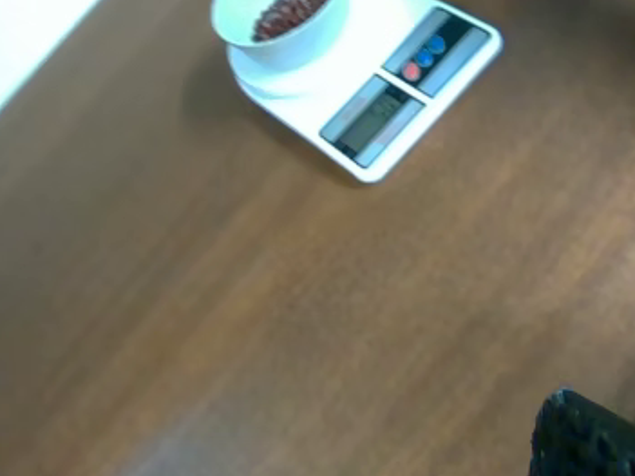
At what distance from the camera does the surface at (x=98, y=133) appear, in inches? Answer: 24.1 in
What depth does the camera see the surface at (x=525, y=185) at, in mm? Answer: 406 mm
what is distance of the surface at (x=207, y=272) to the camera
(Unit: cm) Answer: 47.7 cm
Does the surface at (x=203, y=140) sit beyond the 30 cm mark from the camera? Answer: yes
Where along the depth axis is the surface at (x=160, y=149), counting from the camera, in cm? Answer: 56.1 cm
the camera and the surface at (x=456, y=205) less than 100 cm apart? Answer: yes
